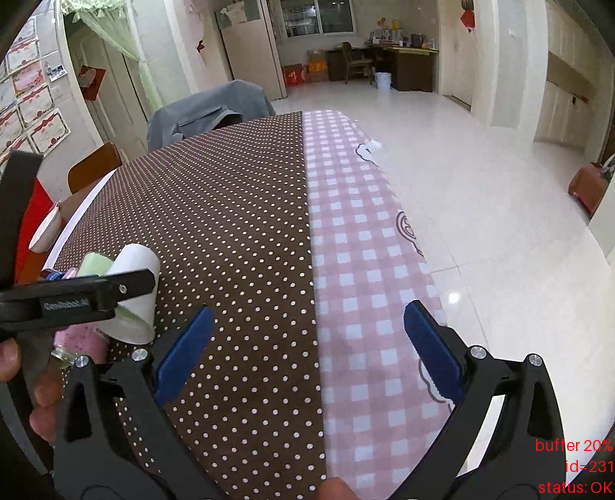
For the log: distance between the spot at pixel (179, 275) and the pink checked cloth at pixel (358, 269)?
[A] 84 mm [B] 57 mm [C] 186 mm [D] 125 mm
[C]
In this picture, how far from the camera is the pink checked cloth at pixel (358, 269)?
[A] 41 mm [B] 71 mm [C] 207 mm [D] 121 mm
[C]
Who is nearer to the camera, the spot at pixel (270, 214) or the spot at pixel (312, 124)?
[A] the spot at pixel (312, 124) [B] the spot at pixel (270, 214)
[B]
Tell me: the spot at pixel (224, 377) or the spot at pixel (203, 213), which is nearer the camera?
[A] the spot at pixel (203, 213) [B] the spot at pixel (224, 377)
[B]
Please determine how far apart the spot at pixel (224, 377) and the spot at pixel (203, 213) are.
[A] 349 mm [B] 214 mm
[B]
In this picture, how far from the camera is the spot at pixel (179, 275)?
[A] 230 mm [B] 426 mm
[A]
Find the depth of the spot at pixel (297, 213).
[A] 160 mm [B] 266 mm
[B]
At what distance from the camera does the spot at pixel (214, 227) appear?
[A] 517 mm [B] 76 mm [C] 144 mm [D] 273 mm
[D]
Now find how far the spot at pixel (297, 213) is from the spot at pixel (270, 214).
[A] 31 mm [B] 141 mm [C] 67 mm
[A]
